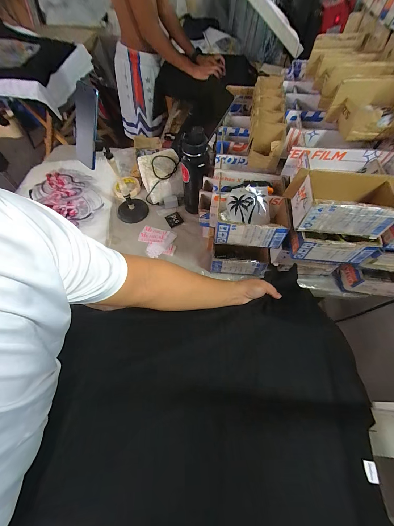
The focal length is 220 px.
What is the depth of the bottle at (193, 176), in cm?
69.1
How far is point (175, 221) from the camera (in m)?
0.76
